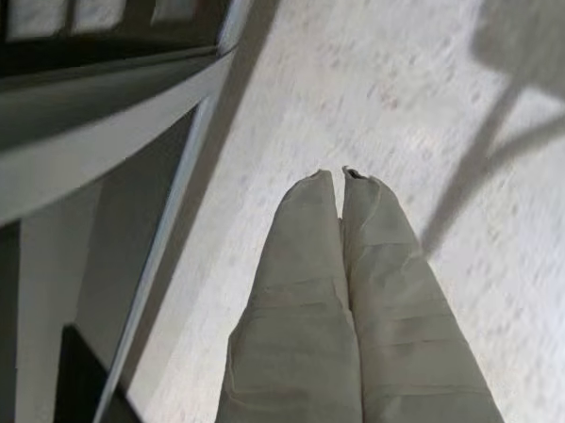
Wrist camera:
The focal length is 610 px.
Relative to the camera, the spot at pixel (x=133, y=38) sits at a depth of 0.206 m.
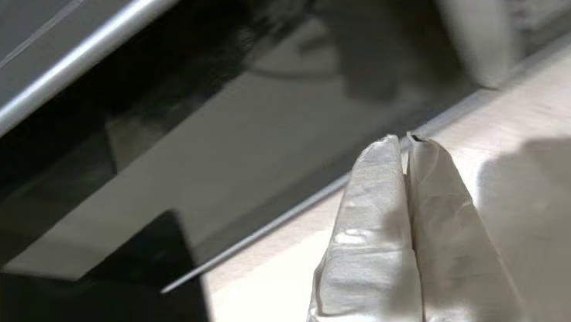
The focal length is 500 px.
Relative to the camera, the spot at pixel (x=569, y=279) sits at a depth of 0.358 m.
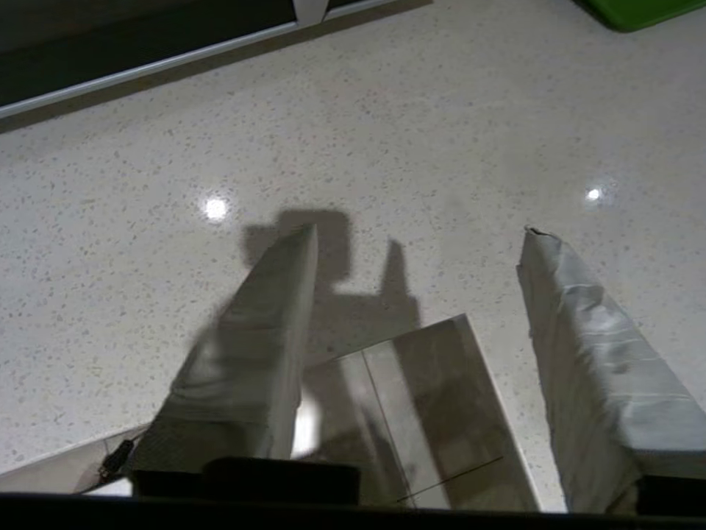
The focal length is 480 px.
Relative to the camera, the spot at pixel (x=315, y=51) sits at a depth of 0.380 m.
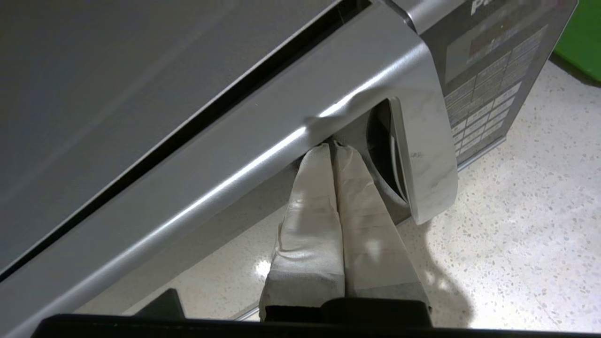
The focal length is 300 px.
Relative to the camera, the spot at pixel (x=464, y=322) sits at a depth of 0.313 m.
